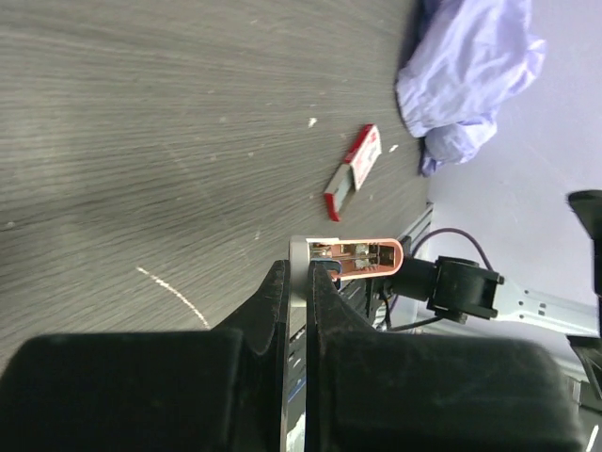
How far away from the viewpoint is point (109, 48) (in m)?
0.148

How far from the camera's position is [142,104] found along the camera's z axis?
0.166 meters

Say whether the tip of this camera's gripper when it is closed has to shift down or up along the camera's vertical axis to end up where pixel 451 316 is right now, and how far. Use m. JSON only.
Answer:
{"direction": "down", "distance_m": 0.106}

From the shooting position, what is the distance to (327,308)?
94 mm

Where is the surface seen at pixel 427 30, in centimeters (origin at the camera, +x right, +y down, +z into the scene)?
(15.7, -24.5, 45.4)

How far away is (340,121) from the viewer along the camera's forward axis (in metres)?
0.344

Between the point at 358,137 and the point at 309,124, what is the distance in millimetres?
102

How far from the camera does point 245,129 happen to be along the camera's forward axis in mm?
231

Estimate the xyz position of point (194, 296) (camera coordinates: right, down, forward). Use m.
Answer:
(-0.064, 0.041, 0.219)

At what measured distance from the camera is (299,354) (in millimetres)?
358

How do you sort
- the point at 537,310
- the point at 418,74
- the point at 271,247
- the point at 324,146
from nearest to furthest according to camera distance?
the point at 271,247 → the point at 324,146 → the point at 418,74 → the point at 537,310

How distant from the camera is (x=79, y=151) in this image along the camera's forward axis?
14.5 centimetres

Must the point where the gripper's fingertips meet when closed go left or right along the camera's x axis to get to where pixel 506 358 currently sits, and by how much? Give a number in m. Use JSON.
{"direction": "right", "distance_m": 0.021}

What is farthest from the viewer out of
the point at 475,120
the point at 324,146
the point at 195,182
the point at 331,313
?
the point at 475,120

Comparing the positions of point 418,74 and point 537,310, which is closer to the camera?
point 418,74

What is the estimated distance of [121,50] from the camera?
152 mm

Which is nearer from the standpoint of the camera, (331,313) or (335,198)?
(331,313)

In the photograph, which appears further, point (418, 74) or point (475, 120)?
point (475, 120)

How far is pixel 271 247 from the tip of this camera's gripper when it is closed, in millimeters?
134

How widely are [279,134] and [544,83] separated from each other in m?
0.636

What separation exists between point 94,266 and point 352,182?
0.874 ft

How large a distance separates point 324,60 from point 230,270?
0.603 feet

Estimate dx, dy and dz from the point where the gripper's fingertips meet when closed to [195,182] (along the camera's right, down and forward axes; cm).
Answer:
(-5.6, -4.2, 5.3)

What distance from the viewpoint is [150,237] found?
0.184 meters

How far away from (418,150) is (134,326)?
21.93 inches

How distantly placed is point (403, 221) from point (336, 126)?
1.084 feet

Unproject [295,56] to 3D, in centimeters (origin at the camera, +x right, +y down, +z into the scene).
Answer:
(-0.4, -12.2, 26.2)
